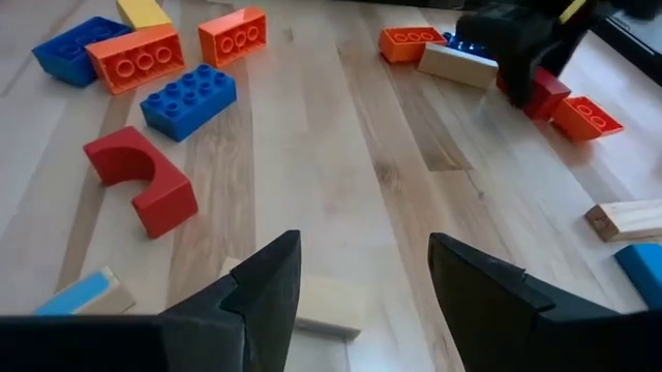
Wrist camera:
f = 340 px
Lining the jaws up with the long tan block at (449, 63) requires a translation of 10 cm right and 5 cm up.
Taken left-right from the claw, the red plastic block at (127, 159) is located 14 cm left.
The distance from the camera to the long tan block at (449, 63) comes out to 34 cm.
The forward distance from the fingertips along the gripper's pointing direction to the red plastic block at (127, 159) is 10 cm.
